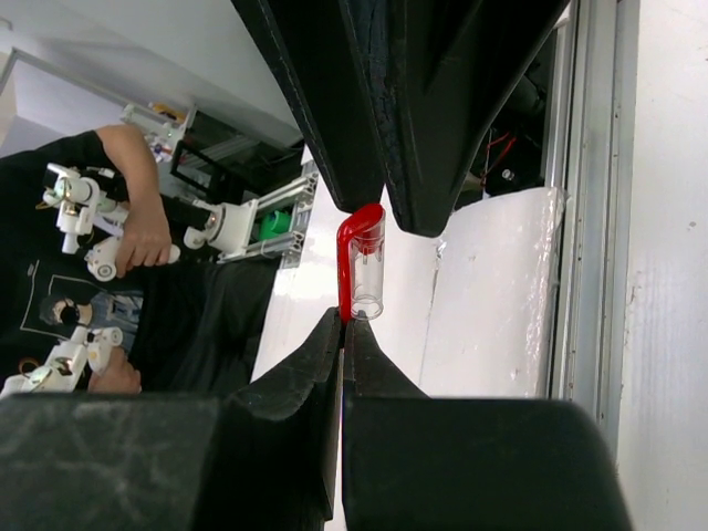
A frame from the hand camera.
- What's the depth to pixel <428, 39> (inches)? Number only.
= 3
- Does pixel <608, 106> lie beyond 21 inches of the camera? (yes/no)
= No.
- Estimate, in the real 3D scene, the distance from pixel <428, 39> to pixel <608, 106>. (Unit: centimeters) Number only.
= 42
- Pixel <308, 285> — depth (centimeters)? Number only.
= 77
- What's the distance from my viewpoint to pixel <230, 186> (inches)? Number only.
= 104
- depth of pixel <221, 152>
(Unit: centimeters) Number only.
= 314
